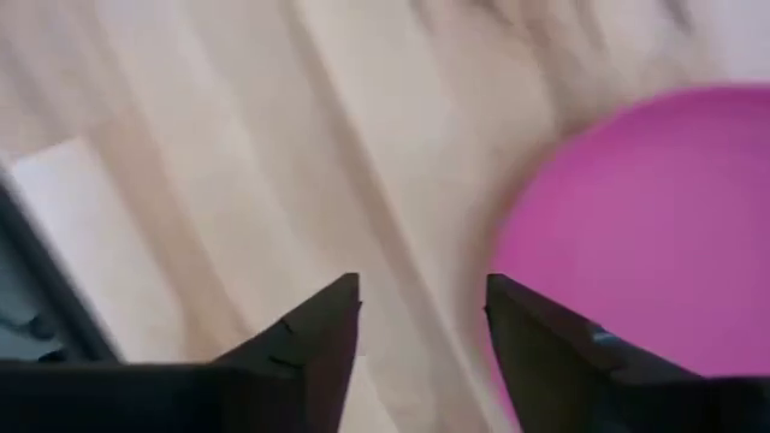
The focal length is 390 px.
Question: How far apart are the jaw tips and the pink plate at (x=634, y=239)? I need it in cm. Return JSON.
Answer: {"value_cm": 13.5}

